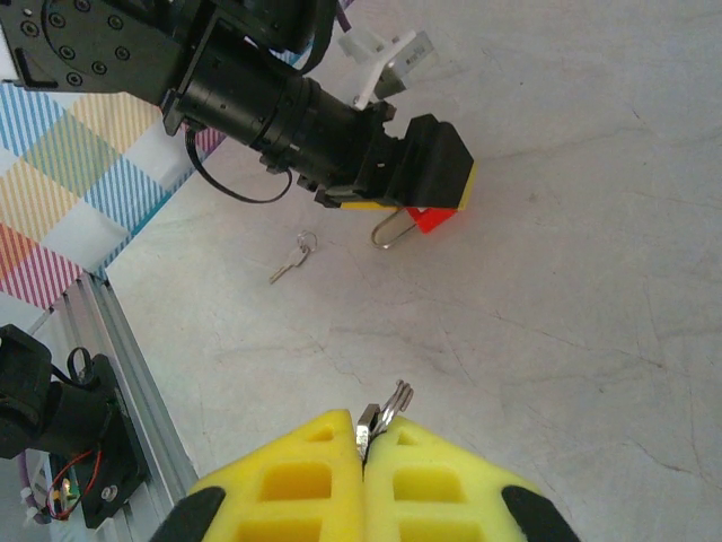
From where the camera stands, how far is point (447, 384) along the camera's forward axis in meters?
0.304

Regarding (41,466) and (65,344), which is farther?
(65,344)

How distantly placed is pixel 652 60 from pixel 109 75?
395 millimetres

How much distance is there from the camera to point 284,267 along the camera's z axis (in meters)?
0.450

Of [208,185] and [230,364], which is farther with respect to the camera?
[208,185]

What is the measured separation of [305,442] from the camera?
78mm

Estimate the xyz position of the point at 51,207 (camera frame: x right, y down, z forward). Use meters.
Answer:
(-0.430, -0.092, 0.621)

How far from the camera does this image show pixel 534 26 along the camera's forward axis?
1.481 ft

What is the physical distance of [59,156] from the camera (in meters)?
0.601

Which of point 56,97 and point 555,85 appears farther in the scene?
point 56,97

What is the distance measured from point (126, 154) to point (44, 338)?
0.292m

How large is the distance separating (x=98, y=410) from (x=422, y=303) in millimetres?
340

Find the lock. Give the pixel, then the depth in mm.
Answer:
(438, 219), 369 mm

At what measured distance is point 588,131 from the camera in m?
0.352

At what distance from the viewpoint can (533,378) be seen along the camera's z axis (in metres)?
0.278

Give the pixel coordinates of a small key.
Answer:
(386, 409)

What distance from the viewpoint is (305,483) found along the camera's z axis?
7.2 centimetres

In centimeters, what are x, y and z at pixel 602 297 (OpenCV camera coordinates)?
(15.8, 1.6, 28.2)

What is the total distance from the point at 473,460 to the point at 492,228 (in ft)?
0.985
